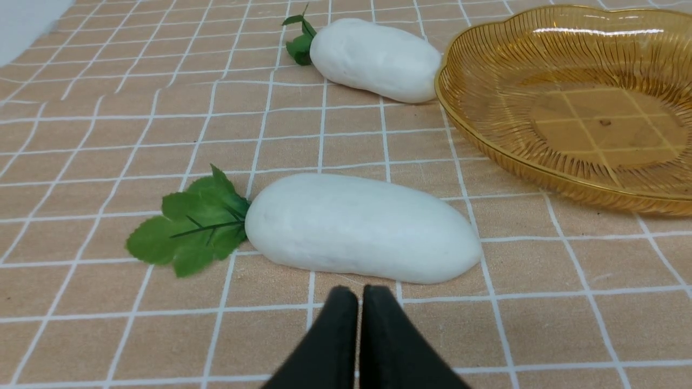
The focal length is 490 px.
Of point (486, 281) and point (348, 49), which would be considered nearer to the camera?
point (486, 281)

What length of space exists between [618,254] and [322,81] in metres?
0.27

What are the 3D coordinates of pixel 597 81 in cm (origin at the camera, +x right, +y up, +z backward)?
(19.8, 9.4, -38.9)

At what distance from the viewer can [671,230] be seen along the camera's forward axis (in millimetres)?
279

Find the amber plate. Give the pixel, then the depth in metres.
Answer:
(567, 98), 0.376 metres

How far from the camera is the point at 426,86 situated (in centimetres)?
36.7

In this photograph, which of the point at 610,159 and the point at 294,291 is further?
the point at 610,159

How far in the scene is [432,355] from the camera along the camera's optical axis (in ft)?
0.28

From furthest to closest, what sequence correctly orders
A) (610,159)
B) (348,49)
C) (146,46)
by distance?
(146,46) → (348,49) → (610,159)

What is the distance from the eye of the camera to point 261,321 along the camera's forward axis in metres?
0.25

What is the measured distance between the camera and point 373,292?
4.30 inches

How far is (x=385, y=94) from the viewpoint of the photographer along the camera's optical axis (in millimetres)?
392

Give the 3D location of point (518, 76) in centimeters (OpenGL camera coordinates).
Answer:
(13.8, 10.1, -39.9)

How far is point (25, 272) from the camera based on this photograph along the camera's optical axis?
281mm

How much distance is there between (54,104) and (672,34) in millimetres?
508

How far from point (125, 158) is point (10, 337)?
151 mm

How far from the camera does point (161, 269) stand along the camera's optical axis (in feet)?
0.91

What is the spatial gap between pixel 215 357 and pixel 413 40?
27.1 cm
